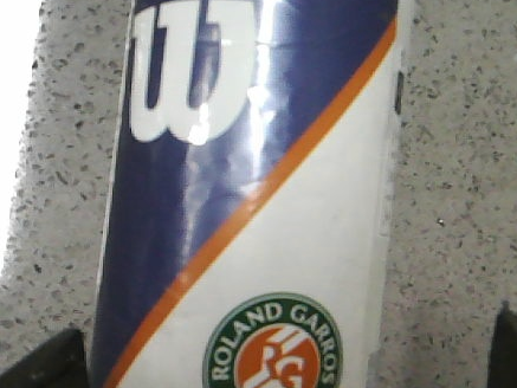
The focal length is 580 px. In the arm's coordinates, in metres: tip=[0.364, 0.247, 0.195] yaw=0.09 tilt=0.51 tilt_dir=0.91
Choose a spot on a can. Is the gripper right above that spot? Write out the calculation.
Can: at (260, 220)
Spot straight below the gripper: (293, 365)
Offset right in the picture ≈ -0.006 m
Offset up in the picture ≈ 0.029 m
Picture right, in the arm's axes = (cos(yaw), sin(yaw)) = (cos(0.09), sin(0.09)) = (0.996, 0.090)
Picture up, in the arm's axes = (-sin(yaw), cos(yaw)) = (-0.090, 0.996)
Move = offset right × picture right + offset up × picture up = -0.006 × (0.996, 0.090) + 0.029 × (-0.090, 0.996) = (-0.009, 0.028) m
New position = tip + move = (0.364, 0.247) + (-0.009, 0.028) = (0.355, 0.275) m
Length of the move = √((-0.009)² + 0.028²) = 0.029 m
Lined up (within 0.02 m)? 0.029 ≥ 0.02, so no
